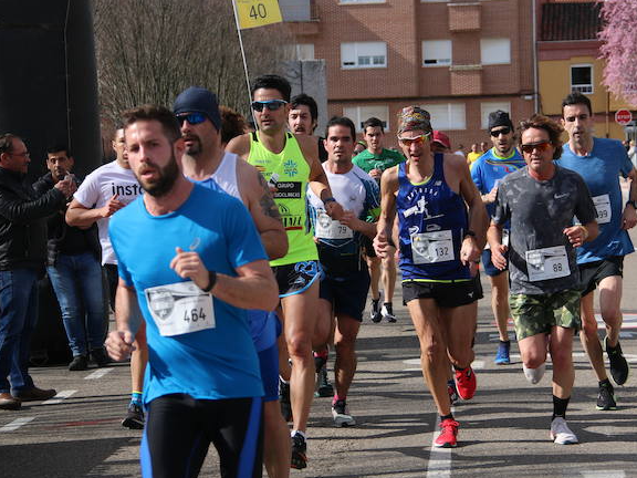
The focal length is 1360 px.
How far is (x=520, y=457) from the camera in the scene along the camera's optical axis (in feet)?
24.4

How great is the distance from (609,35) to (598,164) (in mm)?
64882

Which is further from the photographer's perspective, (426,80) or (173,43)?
(426,80)

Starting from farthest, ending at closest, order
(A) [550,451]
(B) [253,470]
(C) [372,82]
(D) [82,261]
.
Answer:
(C) [372,82] > (D) [82,261] > (A) [550,451] > (B) [253,470]

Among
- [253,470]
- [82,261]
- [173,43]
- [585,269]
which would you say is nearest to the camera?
[253,470]

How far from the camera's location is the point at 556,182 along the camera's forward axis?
317 inches

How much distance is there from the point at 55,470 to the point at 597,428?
3223 mm

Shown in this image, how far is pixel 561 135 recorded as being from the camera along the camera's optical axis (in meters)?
8.27

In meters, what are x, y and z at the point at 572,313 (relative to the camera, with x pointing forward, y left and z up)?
(7.87, -1.48, -0.44)

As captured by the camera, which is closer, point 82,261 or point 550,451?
point 550,451

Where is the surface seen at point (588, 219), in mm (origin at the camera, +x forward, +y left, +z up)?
(8130, -1631, 117)

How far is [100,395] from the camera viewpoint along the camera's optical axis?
1060 cm

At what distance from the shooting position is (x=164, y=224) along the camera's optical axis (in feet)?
15.2

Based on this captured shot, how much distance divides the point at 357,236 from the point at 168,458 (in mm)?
4455

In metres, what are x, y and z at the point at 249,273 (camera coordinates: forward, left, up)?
(4.59, 0.23, -0.12)

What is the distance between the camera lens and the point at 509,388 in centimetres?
987

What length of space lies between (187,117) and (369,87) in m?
60.5

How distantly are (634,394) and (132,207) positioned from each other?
5.56m

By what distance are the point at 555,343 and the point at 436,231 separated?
969mm

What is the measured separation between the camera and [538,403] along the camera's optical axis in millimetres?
9212

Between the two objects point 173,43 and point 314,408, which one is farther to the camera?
point 173,43

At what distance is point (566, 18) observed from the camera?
75.1m

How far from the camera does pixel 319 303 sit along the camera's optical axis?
8209 millimetres
